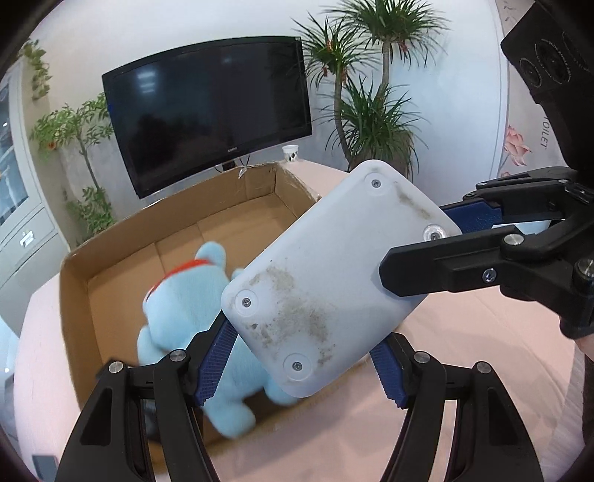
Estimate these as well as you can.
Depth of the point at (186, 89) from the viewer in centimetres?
It's about 72.0 centimeters away.
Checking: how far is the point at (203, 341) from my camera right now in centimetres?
Close to 8.4 centimeters.
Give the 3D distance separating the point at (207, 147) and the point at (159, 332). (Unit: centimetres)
I'd say 98.4 centimeters.
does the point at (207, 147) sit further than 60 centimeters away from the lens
yes
